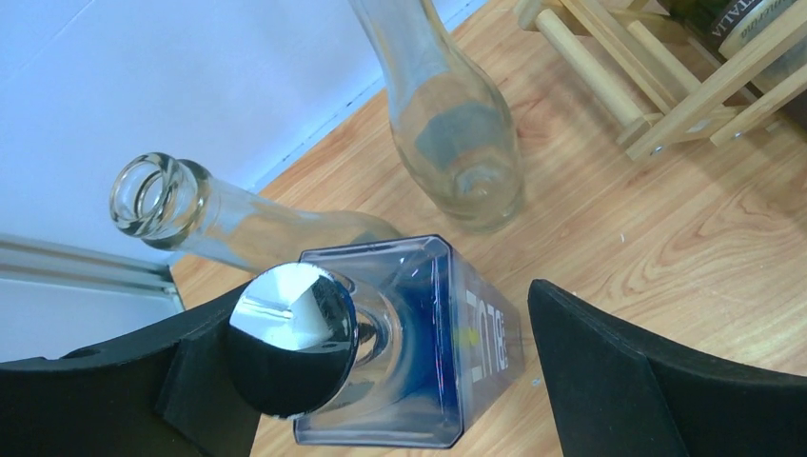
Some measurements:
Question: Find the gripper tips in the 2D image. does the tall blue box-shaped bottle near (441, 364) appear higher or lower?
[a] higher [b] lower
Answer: b

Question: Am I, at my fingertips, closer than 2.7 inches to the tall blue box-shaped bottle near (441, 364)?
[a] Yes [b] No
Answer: a

